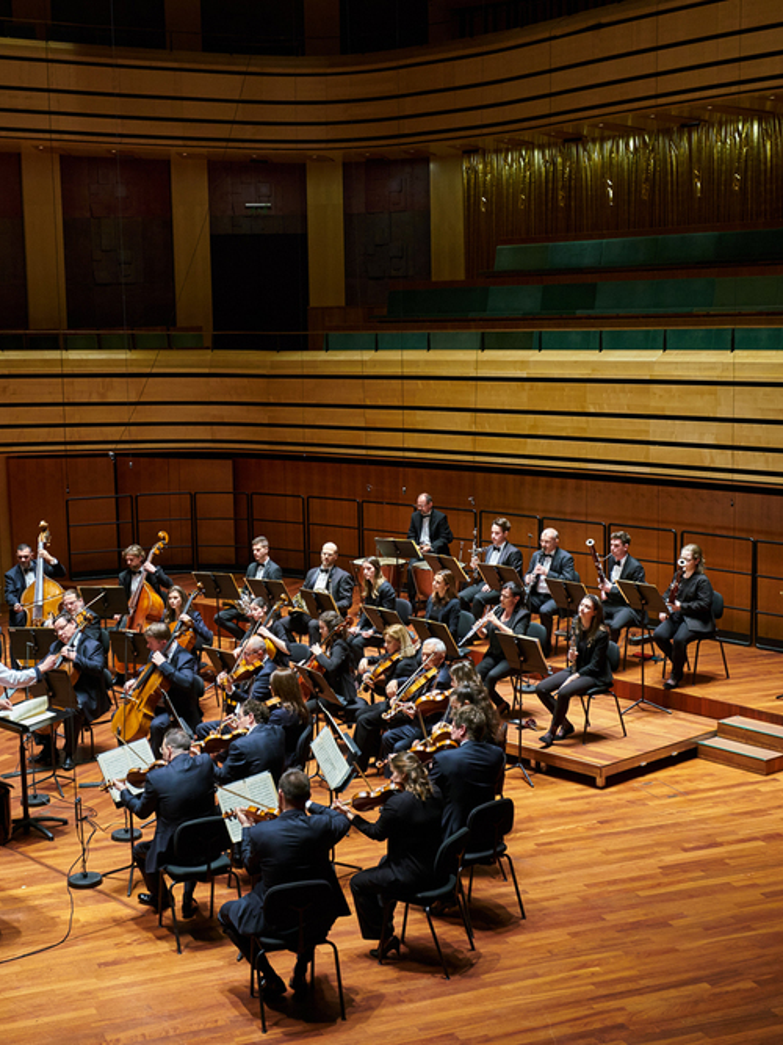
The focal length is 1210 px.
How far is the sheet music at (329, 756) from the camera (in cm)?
707.0
